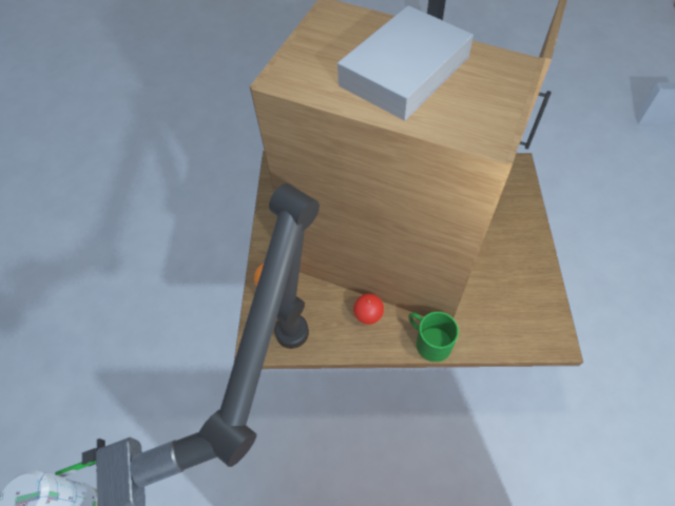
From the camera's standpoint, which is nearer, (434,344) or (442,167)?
(442,167)

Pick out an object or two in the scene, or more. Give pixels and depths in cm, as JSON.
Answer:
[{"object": "mug", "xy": [436, 334], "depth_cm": 112.9}, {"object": "box", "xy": [404, 61], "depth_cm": 73.6}]

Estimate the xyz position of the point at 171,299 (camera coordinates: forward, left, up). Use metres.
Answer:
(1.969, 0.630, -0.180)

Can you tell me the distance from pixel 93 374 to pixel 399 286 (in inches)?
50.36

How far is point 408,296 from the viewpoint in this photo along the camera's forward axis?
1111mm

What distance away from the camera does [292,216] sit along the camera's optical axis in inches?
31.96

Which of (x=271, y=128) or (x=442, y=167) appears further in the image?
(x=271, y=128)

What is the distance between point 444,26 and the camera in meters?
0.78

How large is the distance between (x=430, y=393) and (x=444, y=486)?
298 mm

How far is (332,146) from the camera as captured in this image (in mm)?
803

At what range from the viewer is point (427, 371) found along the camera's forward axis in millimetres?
1771

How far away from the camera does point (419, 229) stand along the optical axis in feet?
2.91

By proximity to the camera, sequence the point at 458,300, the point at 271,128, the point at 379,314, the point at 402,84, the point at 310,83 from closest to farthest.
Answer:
the point at 402,84
the point at 310,83
the point at 271,128
the point at 458,300
the point at 379,314

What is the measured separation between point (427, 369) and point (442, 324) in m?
0.72

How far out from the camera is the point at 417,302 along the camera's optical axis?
3.657ft

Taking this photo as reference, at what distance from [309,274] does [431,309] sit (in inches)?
12.22

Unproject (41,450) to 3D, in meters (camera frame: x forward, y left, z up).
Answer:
(1.696, 0.949, -0.638)

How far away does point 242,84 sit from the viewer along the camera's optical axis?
2.62 metres
